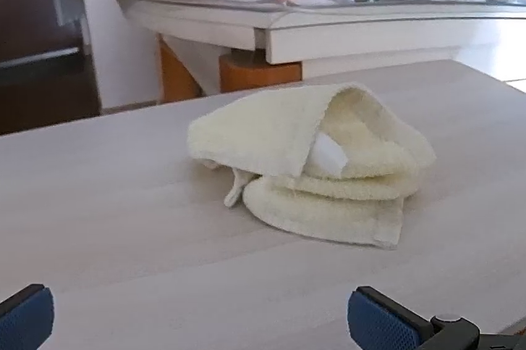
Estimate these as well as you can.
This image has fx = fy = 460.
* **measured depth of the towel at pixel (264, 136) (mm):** 287
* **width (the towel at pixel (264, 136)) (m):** 0.097
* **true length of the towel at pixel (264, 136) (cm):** 13.9
